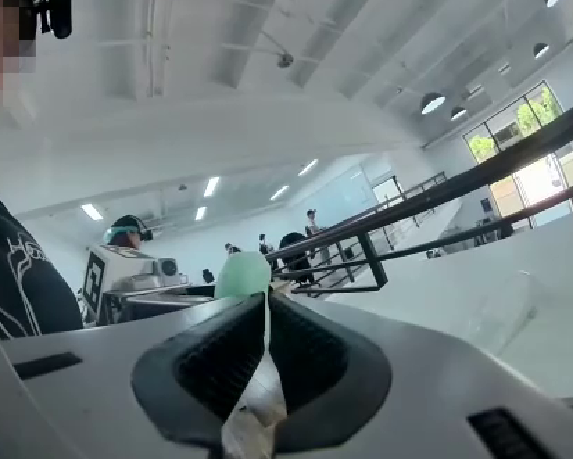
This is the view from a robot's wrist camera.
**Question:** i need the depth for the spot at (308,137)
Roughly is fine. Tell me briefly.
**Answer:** Close to 4.0 m.

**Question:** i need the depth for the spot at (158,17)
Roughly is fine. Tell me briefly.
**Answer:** Close to 1.2 m.

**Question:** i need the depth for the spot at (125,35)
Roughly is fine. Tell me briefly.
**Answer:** Close to 1.3 m.

